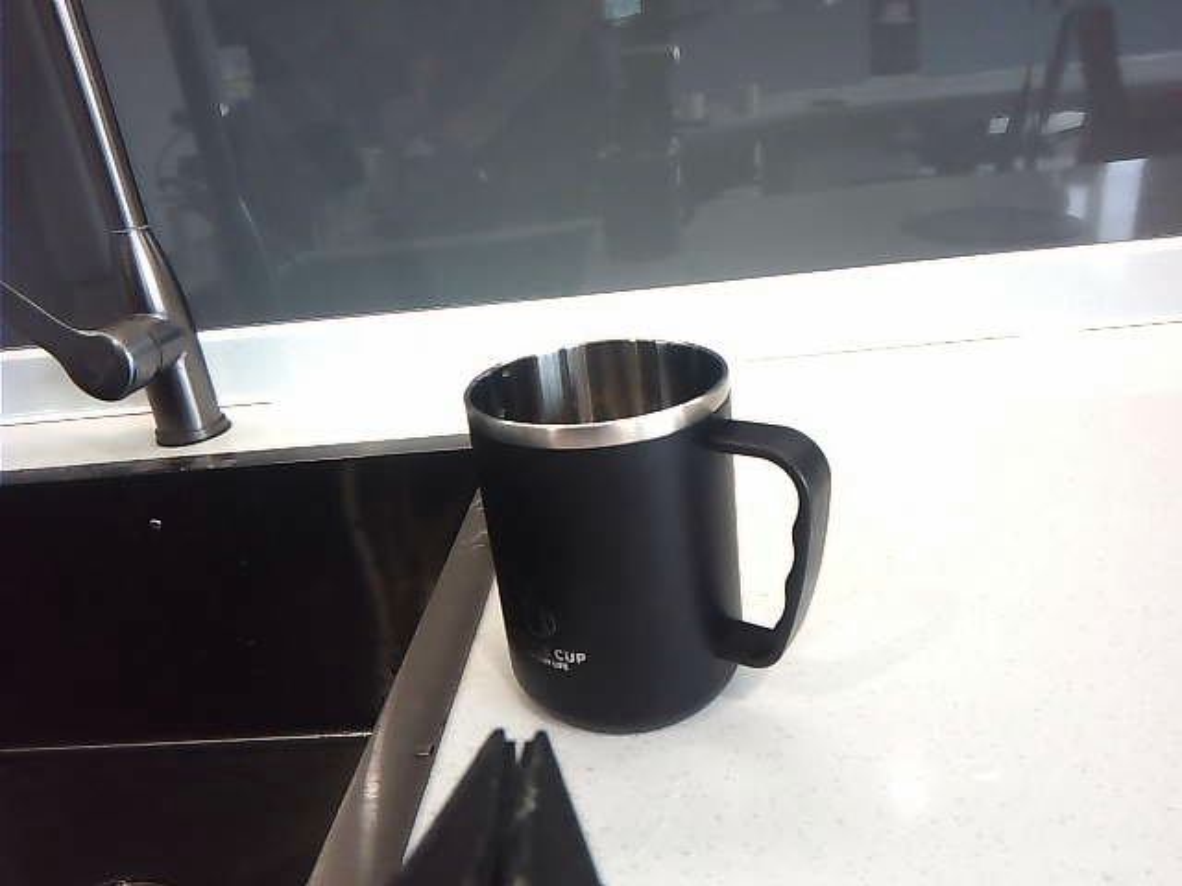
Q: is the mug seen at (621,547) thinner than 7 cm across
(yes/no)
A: no
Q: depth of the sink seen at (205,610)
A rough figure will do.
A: Maybe 53 cm.
